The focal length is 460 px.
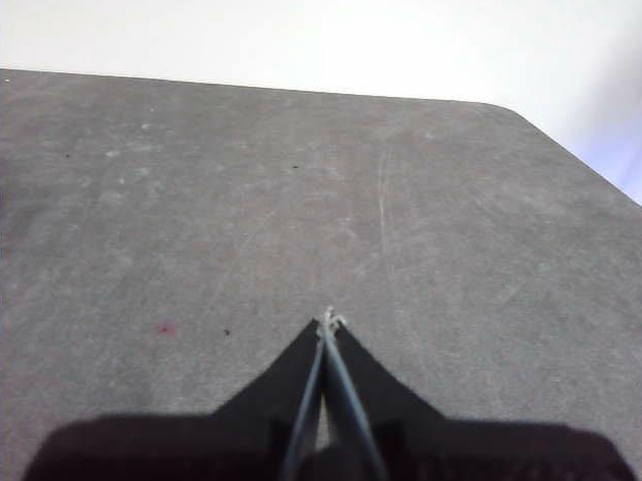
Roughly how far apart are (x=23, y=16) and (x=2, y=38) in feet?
0.16

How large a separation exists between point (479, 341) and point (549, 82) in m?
0.61

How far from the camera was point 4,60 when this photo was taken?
678mm

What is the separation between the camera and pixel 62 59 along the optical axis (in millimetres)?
683

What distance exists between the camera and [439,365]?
286 mm

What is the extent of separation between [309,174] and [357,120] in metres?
0.20

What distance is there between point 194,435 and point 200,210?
0.37 m

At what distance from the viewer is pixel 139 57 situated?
0.69 metres

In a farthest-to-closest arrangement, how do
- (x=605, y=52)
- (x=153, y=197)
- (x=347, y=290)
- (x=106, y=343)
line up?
(x=605, y=52) > (x=153, y=197) > (x=347, y=290) > (x=106, y=343)

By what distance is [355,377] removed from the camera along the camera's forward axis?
0.306ft

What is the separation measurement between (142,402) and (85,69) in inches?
24.31

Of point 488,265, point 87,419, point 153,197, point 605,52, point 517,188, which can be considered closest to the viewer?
point 87,419

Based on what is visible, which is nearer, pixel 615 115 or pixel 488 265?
pixel 488 265

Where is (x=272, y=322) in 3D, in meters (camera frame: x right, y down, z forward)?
(-0.032, 0.054, 0.303)

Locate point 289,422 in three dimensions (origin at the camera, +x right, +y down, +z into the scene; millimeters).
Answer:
(-5, 29, 74)

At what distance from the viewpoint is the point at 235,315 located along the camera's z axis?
1.002ft

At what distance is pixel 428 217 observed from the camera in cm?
44.2

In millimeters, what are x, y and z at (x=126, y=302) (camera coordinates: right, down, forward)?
(-128, 41, 305)

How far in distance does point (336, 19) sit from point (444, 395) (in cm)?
58.4

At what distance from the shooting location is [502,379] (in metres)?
0.28

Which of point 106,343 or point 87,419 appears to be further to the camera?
point 106,343

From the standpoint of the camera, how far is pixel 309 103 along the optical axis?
705 millimetres

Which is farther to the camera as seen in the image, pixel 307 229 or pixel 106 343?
pixel 307 229
